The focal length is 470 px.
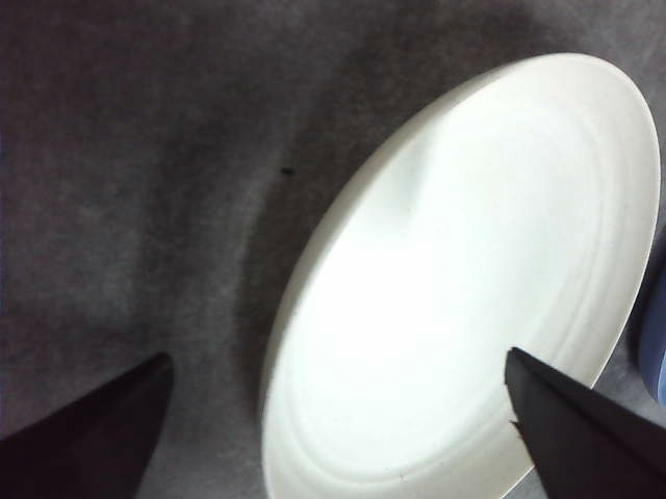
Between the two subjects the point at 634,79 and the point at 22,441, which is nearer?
the point at 22,441

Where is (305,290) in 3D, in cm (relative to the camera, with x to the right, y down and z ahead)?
(-0.9, 1.0, 11.5)

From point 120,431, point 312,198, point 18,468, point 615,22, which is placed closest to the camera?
point 18,468

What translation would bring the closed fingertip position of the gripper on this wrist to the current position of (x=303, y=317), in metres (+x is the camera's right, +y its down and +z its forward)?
(-0.013, -0.008, 0.025)

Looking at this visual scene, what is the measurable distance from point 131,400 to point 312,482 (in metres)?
0.097

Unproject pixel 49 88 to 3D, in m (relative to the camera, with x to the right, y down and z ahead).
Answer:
(-0.059, -0.033, 0.096)

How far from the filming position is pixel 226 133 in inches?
4.70

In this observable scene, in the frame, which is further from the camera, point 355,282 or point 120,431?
point 355,282

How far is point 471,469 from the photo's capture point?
0.237m

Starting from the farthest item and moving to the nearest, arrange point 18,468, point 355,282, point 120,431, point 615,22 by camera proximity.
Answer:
point 615,22 → point 355,282 → point 120,431 → point 18,468

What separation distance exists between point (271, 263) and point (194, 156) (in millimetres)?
39

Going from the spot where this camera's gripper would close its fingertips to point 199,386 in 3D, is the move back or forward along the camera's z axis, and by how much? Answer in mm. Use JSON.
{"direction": "forward", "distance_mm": 18}

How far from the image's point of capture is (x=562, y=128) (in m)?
0.185

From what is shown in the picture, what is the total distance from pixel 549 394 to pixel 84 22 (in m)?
0.122

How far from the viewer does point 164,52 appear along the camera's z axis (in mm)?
106

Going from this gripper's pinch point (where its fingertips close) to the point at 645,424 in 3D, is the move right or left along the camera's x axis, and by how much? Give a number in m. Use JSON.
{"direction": "right", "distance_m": 0.052}

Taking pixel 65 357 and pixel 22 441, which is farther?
pixel 65 357

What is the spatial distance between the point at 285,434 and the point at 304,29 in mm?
123

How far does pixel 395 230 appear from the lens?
163 millimetres

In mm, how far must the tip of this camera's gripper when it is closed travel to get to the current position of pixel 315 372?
42

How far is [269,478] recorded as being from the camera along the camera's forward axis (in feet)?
0.445

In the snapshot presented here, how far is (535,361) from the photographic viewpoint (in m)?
0.112

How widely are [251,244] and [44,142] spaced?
5.5 cm

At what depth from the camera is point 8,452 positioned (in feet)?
0.253

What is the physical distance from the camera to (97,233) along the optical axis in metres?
0.111

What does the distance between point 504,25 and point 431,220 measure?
0.227 ft

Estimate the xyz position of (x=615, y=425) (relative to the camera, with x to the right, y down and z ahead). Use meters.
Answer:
(0.048, 0.031, 0.083)
